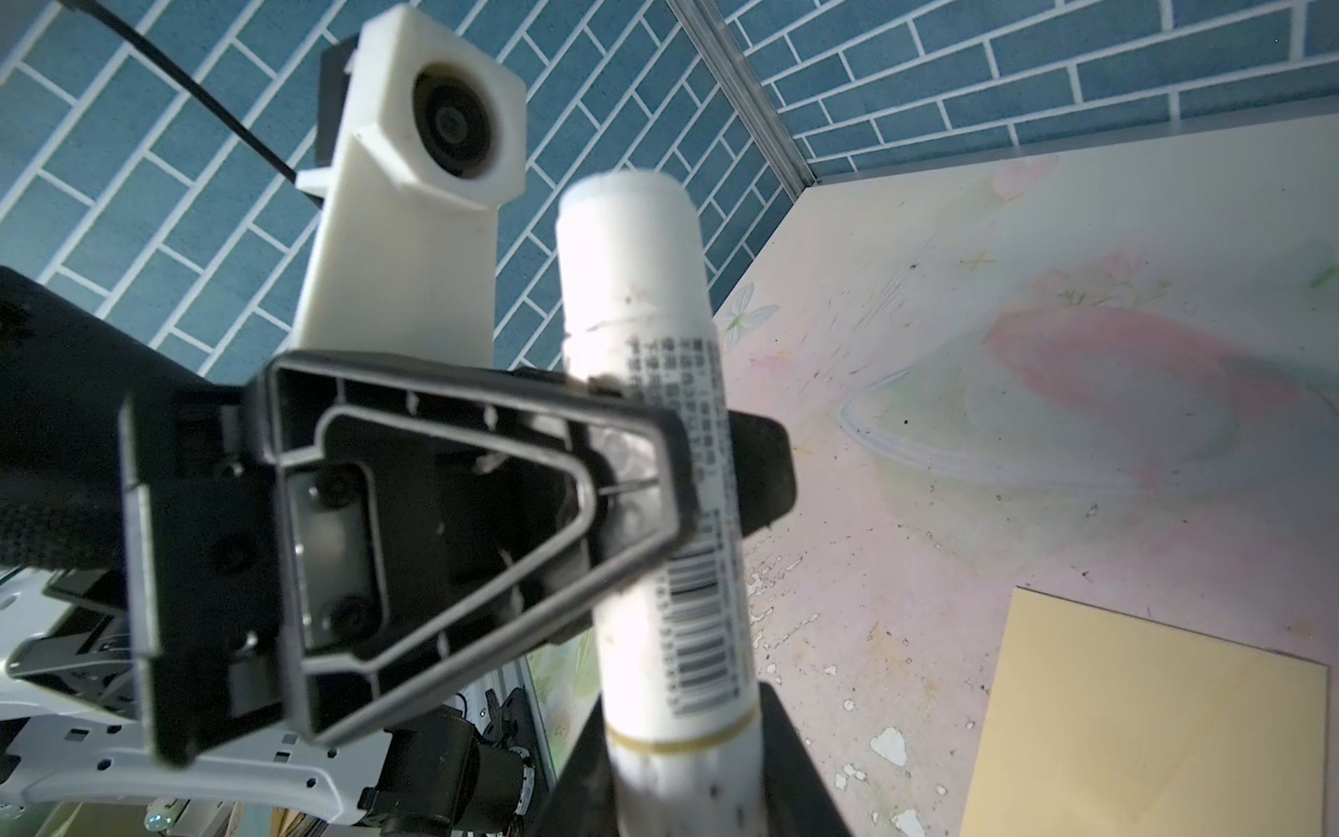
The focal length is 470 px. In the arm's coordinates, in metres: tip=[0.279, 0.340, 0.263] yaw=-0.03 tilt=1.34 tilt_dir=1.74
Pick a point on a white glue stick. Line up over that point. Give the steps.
White glue stick: at (671, 626)
Going straight down, the gripper lands at: (676, 708)
Offset right in the image: about 0.025 m
Offset up in the image: about -0.002 m
Image right, in the arm's axes = (cos(yaw), sin(yaw)) = (cos(-0.03), sin(-0.03)) = (1.000, -0.030)
Image up, in the arm's axes = (-sin(yaw), cos(yaw)) = (0.030, 1.000)
Move = offset right * image right + offset up * image up = 0.025 * (1.000, -0.030) + (-0.002) * (0.030, 1.000) = (0.025, -0.003) m
Goal = tip + move = (0.279, 0.340) + (0.025, -0.003) = (0.304, 0.337) m
Distance to move = sqrt(0.025^2 + (-0.003)^2) = 0.025 m
Already lined up (within 0.02 m)? 0.025 >= 0.02, so no
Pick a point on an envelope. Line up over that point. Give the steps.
Envelope: at (1155, 730)
Going straight down, the gripper lands at: (676, 708)
Offset right in the image: about 0.078 m
Offset up in the image: about 0.033 m (measured in the arm's xy plane; from this camera angle, the point appears below the landing spot)
Image right, in the arm's axes = (cos(yaw), sin(yaw)) = (cos(-0.03), sin(-0.03)) = (1.000, -0.030)
Image up, in the arm's axes = (-sin(yaw), cos(yaw)) = (0.030, 1.000)
Move = offset right * image right + offset up * image up = 0.078 * (1.000, -0.030) + 0.033 * (0.030, 1.000) = (0.079, 0.031) m
Goal = tip + move = (0.279, 0.340) + (0.079, 0.031) = (0.358, 0.371) m
Distance to move = sqrt(0.079^2 + 0.031^2) = 0.085 m
Already lined up (within 0.02 m)? 0.085 >= 0.02, so no
